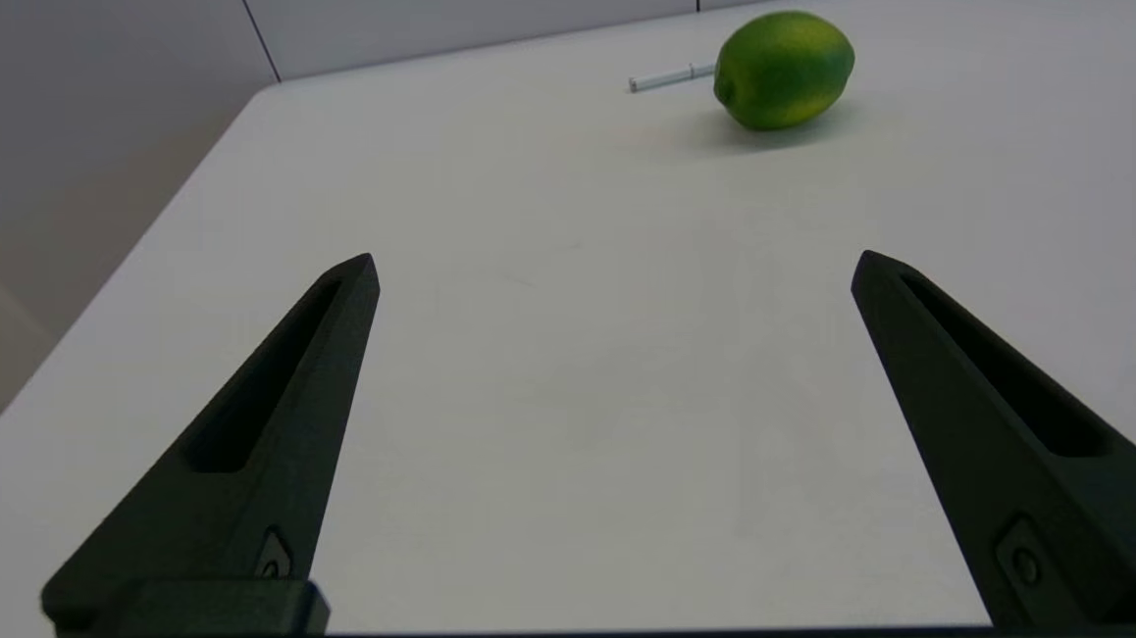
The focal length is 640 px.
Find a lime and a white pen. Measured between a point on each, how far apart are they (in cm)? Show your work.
Lime: at (787, 56), depth ≈ 35.2 cm
White pen: at (699, 71), depth ≈ 47.1 cm
Difference in the image plane ≈ 4.3 cm
Depth difference = 47.1 - 35.2 = 11.9 cm
Total distance = sqrt(difference in the image plane^2 + depth difference^2) = sqrt(4.3^2 + 11.9^2) = 12.7 cm
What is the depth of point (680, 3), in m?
0.578
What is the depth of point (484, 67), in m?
0.553
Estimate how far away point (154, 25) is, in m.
0.558
